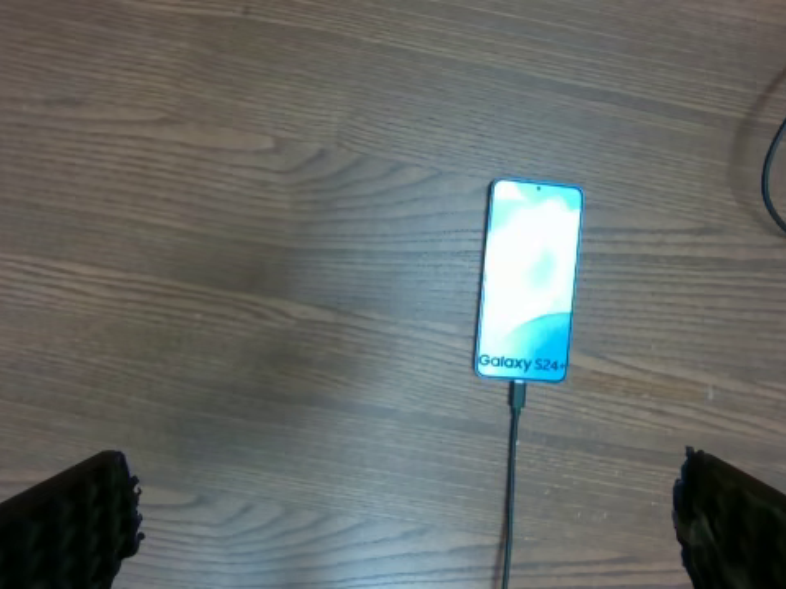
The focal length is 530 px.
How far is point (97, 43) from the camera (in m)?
0.40
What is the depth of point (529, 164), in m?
0.43
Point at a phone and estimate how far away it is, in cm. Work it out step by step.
Position in the image: (533, 234)
Edge pixels: (520, 379), (538, 182)
Size in the image = sqrt((538 - 520)**2 + (379 - 182)**2) = 198 px
Real size ~ 15.6 cm
Distance from the camera = focal length * real size / size in the image = 530 * 15.6 / 198 = 41.8 cm
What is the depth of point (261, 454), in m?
0.41
